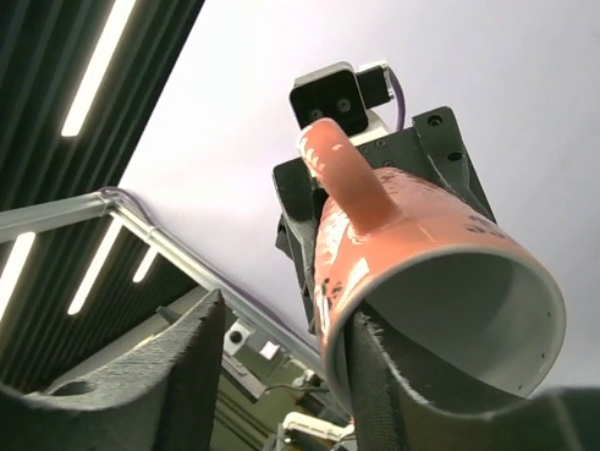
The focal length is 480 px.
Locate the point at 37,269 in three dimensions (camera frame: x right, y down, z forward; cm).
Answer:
(-158.8, 26.5, 283.9)

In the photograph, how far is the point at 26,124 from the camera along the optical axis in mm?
2094

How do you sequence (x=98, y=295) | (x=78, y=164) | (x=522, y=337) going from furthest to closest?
(x=98, y=295) → (x=78, y=164) → (x=522, y=337)

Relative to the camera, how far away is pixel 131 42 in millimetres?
2324

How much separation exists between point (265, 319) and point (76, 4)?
175.5 cm

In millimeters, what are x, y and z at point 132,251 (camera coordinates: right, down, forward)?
(-1282, 197, 3632)

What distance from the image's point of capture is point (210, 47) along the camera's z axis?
773 mm

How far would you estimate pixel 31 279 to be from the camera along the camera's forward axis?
111.69 inches

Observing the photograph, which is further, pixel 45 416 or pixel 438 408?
pixel 438 408

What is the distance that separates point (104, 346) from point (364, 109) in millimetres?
4291

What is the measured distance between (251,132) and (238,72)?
0.311 ft

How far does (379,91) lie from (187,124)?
58.0cm

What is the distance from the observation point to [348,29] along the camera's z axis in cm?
71.0

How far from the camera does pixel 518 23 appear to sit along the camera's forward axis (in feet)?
2.129

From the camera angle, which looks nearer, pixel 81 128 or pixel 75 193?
pixel 81 128

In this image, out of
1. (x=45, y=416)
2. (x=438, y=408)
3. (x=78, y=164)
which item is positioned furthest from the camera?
(x=78, y=164)

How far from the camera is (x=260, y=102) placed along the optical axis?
770 millimetres

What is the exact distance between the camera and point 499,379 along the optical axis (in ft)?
0.510

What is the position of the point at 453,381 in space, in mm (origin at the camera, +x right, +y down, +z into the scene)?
(26, 27, 81)

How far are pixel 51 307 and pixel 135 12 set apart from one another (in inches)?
80.62

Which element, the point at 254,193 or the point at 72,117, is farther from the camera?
the point at 72,117

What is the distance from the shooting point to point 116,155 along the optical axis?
280.5 centimetres

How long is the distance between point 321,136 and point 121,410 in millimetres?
98
